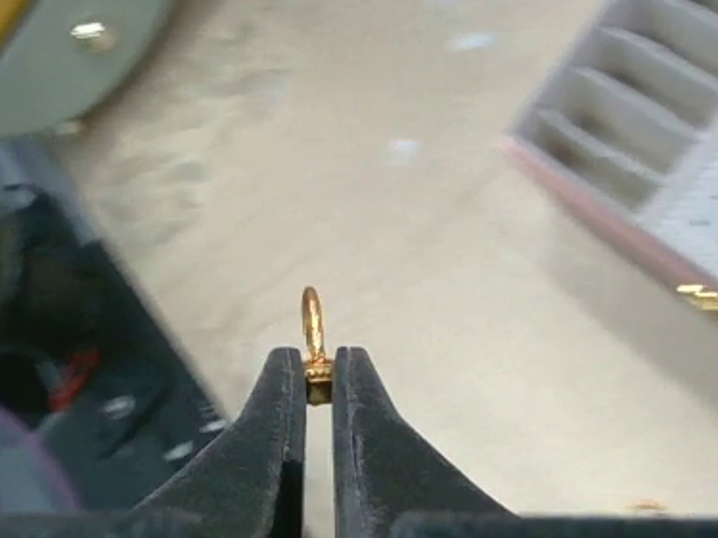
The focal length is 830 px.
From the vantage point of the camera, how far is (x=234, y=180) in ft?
1.703

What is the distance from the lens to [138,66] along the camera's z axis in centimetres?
58.7

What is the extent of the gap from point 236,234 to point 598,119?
24.3cm

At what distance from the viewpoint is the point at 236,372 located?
1.599 feet

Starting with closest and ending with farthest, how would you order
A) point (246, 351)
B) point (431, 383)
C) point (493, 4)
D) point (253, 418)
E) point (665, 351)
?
point (253, 418)
point (665, 351)
point (431, 383)
point (493, 4)
point (246, 351)

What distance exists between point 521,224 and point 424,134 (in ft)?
0.261

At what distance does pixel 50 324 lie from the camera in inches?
19.70

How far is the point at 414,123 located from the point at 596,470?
0.678ft

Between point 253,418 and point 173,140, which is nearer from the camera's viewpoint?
point 253,418

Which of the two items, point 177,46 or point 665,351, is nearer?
point 665,351

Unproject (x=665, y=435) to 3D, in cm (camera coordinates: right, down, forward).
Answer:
(13.3, 7.3, 36.6)

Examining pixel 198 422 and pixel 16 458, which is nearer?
pixel 198 422

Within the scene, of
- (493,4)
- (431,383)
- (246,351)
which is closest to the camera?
(431,383)

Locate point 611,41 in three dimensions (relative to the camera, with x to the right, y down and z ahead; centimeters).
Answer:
(10.1, -9.1, 33.7)

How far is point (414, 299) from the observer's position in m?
0.439

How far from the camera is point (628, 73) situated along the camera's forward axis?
0.341 metres

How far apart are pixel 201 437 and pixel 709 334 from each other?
0.916 ft

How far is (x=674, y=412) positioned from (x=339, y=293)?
0.603 feet

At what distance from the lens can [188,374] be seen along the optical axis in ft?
1.635

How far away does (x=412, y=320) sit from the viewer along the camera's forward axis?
0.438m

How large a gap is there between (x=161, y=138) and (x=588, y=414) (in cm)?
33.5

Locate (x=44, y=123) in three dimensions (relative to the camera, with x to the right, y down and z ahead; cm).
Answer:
(-21.0, -9.7, 54.6)

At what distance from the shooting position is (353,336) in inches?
17.83
